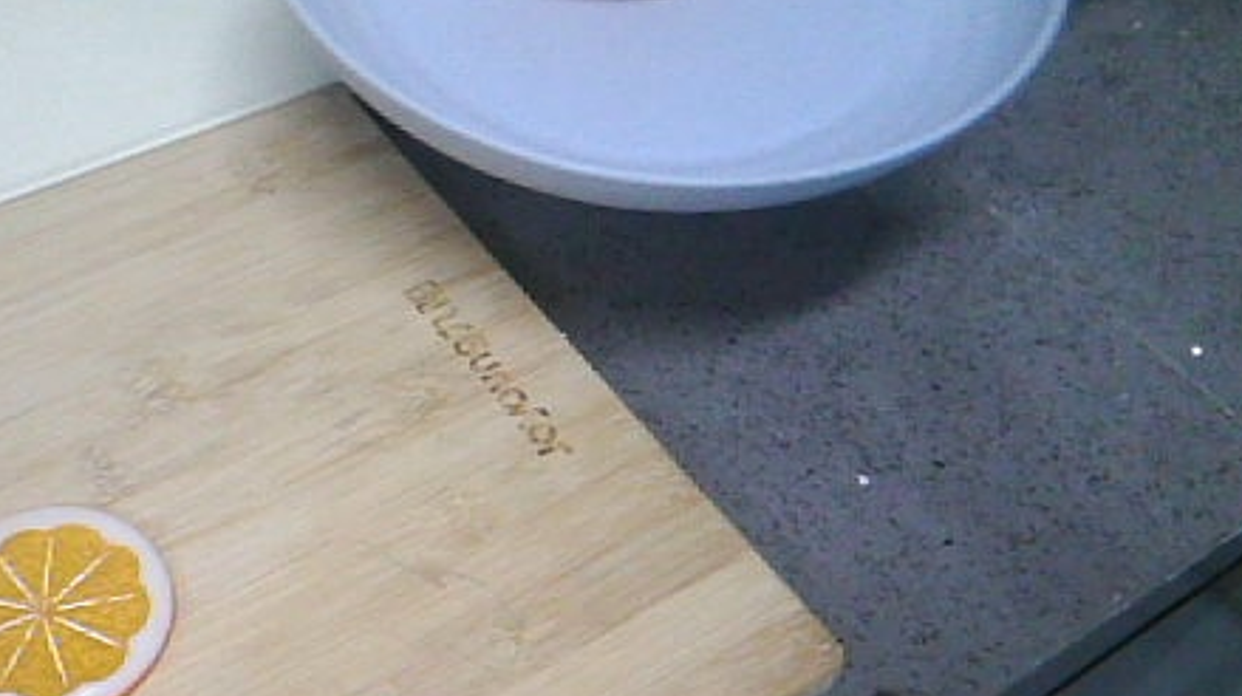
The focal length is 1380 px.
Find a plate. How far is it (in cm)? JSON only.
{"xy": [785, 69], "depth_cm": 42.1}
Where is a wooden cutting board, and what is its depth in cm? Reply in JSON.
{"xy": [471, 621], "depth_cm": 33.2}
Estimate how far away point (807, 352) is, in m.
0.40
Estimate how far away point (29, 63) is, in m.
0.45
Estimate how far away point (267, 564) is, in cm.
33.8
